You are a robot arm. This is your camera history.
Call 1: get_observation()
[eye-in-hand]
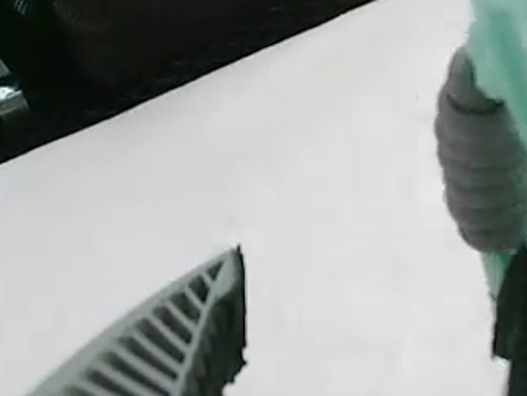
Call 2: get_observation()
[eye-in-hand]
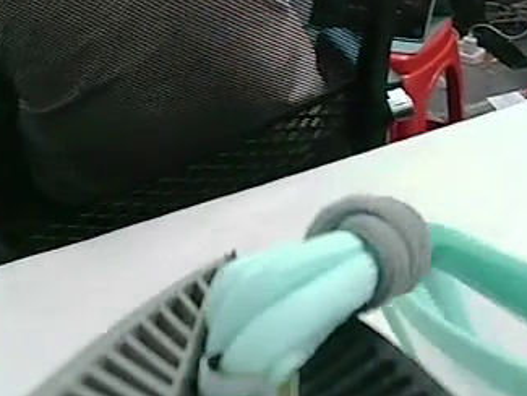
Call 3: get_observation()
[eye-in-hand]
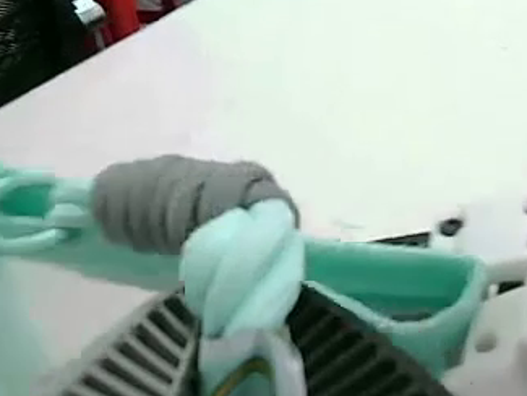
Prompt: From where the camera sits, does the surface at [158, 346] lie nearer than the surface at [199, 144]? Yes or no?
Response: Yes

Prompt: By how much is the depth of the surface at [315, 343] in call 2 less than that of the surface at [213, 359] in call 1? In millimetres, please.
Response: 31mm

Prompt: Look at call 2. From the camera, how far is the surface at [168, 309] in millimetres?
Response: 111mm

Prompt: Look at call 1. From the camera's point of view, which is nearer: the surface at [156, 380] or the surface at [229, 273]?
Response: The surface at [156, 380]

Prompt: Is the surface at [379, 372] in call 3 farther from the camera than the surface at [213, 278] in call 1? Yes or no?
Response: No

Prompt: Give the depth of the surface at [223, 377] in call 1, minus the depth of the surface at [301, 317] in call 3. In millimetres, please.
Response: 32mm

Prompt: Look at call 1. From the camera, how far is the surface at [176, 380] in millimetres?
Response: 124mm

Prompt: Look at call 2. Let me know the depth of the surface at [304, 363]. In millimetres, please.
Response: 105mm

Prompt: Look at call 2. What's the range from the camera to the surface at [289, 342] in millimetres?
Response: 103mm

